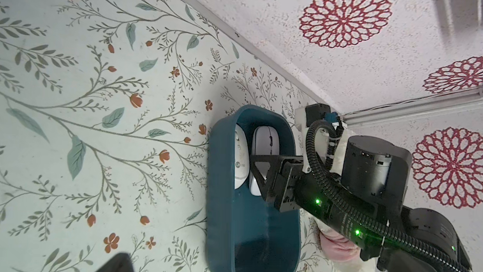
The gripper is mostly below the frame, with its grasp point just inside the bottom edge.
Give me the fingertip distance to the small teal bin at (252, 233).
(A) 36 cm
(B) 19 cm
A
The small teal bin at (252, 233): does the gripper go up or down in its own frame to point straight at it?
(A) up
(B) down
B
